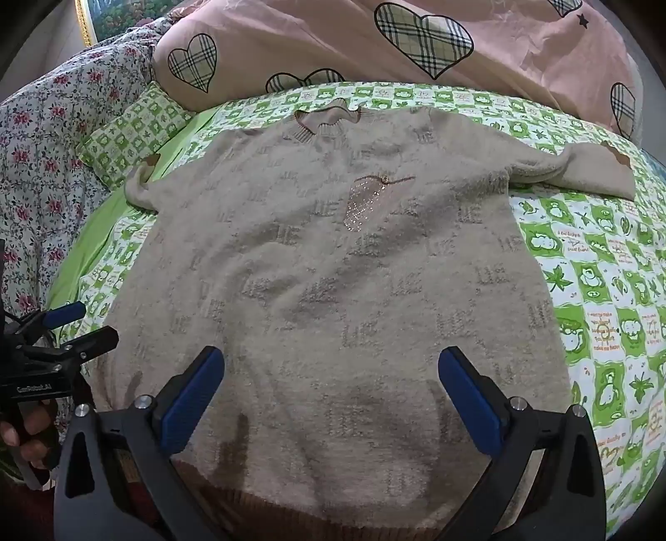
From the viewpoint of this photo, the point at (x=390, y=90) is 41.5 cm away.
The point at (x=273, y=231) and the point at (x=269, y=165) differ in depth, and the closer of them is the point at (x=273, y=231).
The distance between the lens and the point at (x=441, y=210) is 21.2 cm.
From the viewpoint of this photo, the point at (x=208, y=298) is 20.9 cm away.
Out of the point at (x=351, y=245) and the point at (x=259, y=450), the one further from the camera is the point at (x=351, y=245).
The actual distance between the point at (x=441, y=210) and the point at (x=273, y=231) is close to 16.2 cm.
